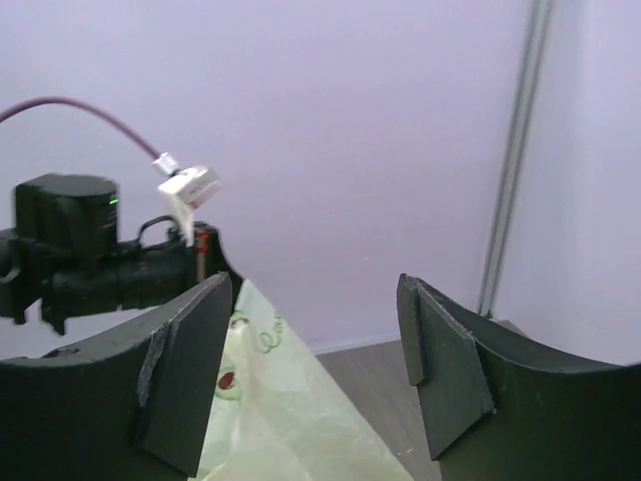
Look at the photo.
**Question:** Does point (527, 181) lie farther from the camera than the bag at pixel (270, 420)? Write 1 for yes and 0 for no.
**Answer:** 1

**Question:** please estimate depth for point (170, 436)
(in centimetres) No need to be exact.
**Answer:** 9

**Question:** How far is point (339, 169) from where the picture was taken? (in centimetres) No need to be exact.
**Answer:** 72

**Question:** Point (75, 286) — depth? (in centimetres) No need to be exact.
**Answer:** 32

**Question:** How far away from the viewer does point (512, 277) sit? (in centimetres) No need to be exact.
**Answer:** 85

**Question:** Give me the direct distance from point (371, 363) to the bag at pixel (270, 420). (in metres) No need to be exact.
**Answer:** 0.39

